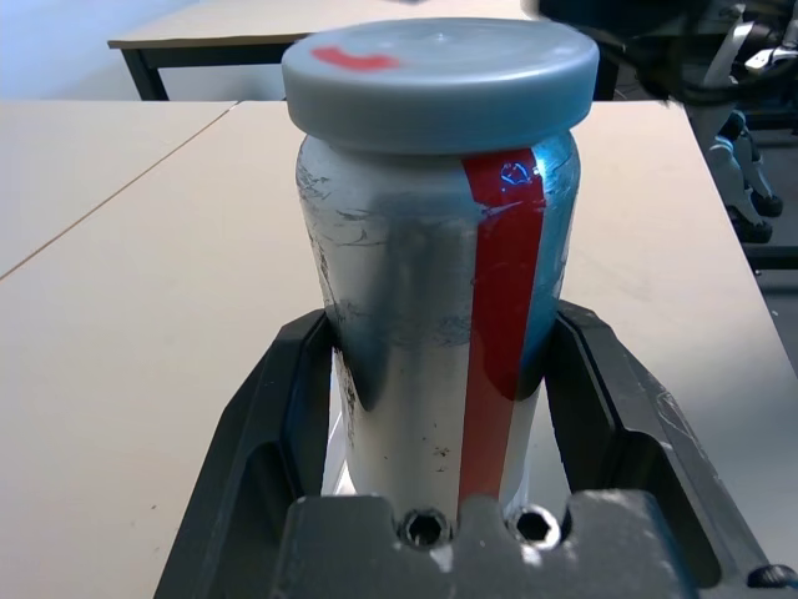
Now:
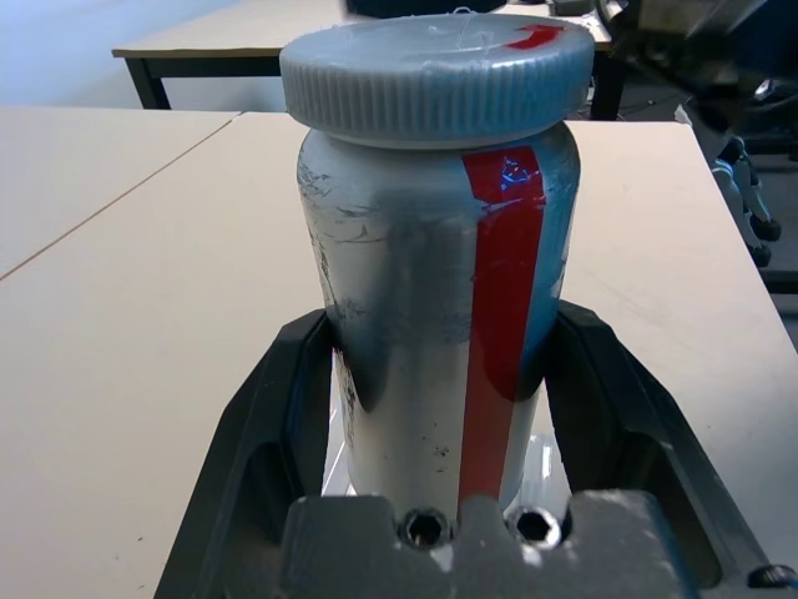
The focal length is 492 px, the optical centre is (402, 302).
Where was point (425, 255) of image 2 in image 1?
moved
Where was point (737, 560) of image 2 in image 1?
on the gripper
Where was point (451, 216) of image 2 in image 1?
moved
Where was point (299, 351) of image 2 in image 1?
on the gripper
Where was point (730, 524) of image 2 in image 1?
on the gripper
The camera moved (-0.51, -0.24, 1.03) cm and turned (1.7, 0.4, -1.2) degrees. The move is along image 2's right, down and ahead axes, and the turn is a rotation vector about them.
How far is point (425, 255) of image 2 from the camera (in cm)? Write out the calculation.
Same point in image 1: it moved, so can't triangulate
Depth by eye ≈ 8.4 cm
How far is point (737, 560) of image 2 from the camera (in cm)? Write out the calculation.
Same point in image 1: it moves with the camera, so can't triangulate
Depth by eye ≈ 6.3 cm
